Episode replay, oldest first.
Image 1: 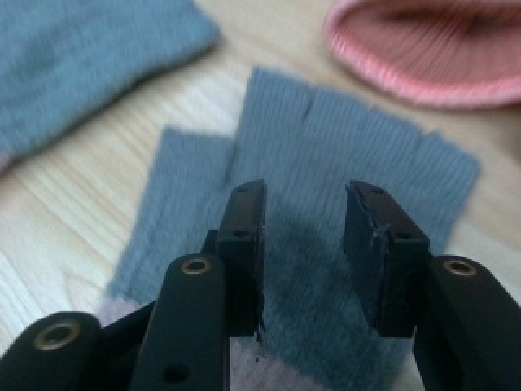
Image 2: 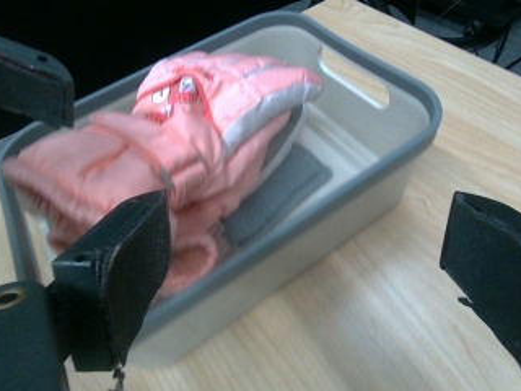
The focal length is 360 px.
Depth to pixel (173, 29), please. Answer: 1350 millimetres
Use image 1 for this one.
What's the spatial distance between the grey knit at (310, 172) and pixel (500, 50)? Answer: 82 millimetres
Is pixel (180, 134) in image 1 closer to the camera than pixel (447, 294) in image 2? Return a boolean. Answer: true
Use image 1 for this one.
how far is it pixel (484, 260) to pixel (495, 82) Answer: 65 millimetres
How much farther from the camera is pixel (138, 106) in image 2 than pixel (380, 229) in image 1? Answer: 159 millimetres
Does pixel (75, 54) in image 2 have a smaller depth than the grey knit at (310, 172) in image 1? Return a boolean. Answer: false
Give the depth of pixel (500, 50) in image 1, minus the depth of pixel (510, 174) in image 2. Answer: -157 millimetres
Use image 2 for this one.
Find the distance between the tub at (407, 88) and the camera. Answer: 237 millimetres
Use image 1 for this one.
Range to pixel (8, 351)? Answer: 52 millimetres
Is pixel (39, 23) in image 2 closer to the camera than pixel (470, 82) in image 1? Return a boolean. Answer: false
